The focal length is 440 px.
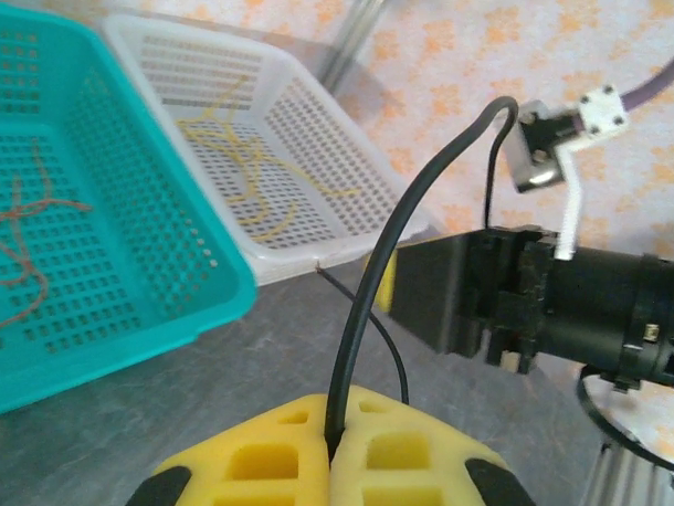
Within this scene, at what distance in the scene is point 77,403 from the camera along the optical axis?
301 mm

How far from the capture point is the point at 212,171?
52.2 cm

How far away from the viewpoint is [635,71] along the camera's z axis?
0.518 metres

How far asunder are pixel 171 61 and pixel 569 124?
18.74 inches

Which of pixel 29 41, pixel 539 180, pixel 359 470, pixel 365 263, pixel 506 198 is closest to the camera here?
pixel 359 470

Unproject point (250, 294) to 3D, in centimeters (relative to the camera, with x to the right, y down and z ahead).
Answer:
(-6.0, 2.9, 30.3)

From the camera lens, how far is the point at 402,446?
0.234 feet

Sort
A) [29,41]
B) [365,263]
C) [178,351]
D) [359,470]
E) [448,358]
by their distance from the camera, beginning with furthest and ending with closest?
[365,263]
[448,358]
[29,41]
[178,351]
[359,470]

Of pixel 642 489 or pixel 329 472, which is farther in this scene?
pixel 642 489

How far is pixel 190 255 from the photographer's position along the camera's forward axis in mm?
341

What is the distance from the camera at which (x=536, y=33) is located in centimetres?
57.2

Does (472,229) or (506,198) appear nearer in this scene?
(506,198)

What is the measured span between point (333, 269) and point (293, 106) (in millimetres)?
247

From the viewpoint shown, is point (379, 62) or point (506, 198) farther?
point (379, 62)

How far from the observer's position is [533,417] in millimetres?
536

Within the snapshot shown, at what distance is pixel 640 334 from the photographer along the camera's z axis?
0.182 metres

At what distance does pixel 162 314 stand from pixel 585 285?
309 mm

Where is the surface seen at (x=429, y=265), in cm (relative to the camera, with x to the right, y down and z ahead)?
(4.5, 0.6, 21.2)

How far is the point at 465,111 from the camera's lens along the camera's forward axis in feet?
2.151

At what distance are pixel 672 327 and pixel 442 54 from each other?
0.582 metres

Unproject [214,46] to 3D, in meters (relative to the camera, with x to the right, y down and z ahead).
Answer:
(-0.153, -0.259, 0.540)

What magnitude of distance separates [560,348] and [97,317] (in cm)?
32.7

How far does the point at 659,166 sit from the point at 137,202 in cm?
58.8
